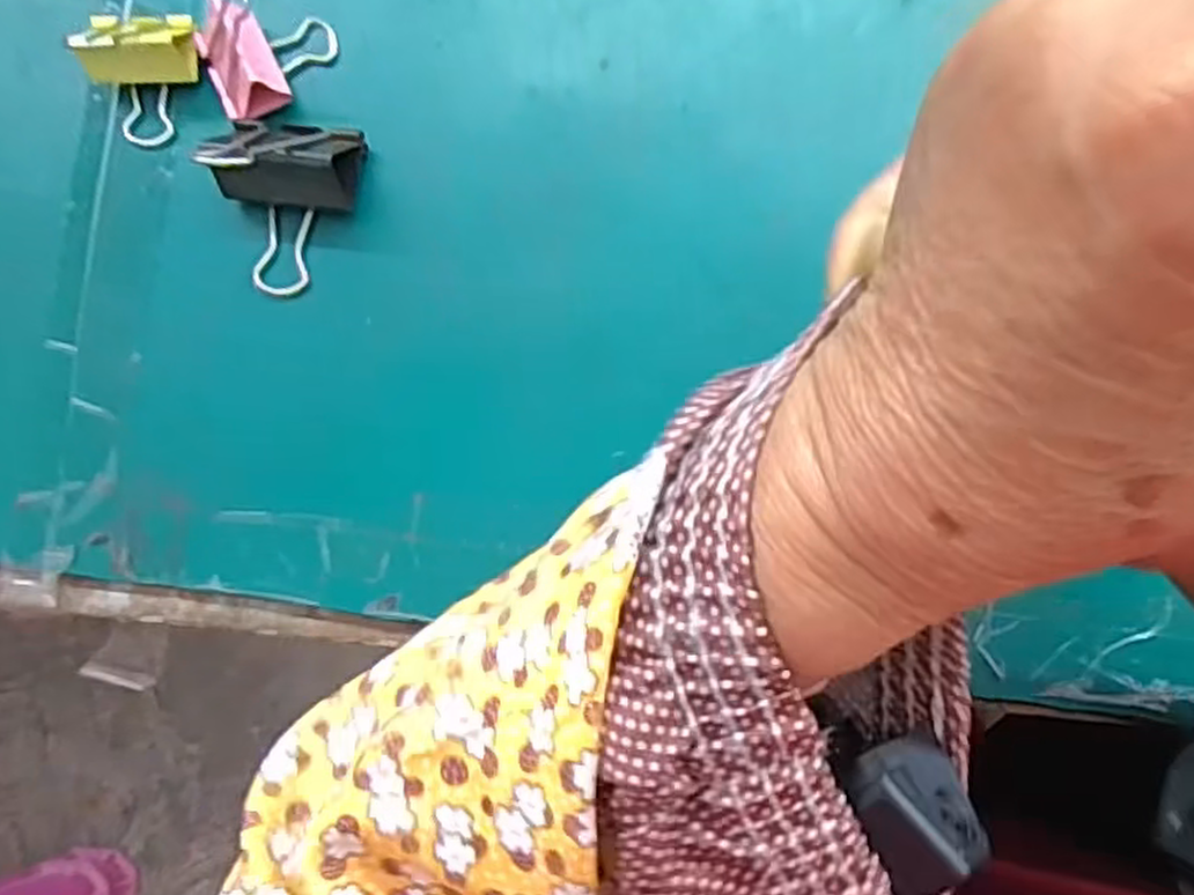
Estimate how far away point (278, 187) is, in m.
0.253
